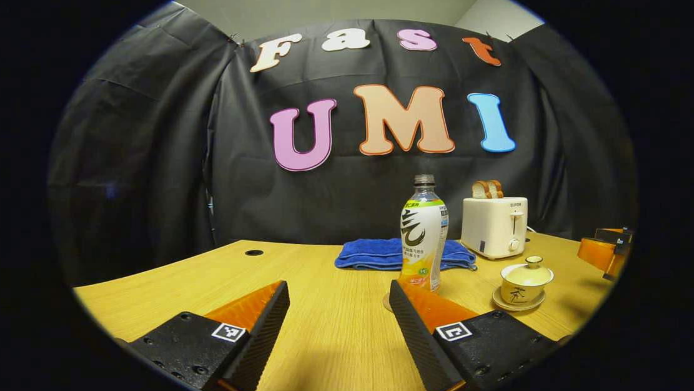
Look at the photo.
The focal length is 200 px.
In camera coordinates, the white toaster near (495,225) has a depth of 38.6 cm.
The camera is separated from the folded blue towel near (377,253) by 46.2 cm.
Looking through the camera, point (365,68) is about 70.0 cm away.
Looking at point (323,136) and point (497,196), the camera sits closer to point (497,196).
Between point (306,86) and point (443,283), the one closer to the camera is point (443,283).
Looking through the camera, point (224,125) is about 72.4 cm away.
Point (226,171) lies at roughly 72.5 cm from the camera.
